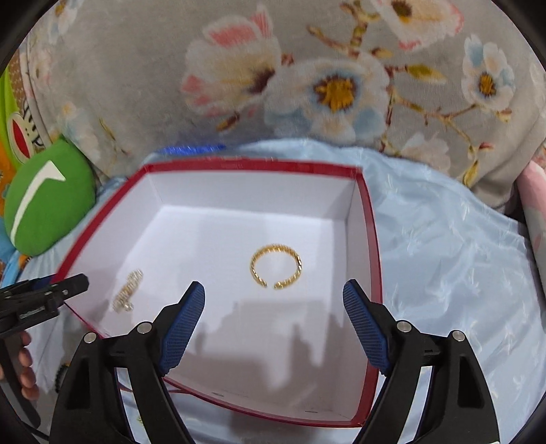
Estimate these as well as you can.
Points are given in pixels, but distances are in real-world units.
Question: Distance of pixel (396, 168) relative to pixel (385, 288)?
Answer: approximately 24.3cm

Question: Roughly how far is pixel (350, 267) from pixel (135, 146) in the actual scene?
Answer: approximately 47.9cm

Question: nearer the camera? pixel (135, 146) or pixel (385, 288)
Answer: pixel (385, 288)

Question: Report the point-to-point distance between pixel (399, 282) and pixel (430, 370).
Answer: approximately 11.8cm

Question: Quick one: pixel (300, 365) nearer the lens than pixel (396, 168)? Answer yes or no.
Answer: yes

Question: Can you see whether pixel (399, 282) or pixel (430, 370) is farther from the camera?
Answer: pixel (399, 282)

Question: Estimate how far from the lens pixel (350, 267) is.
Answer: approximately 22.6cm

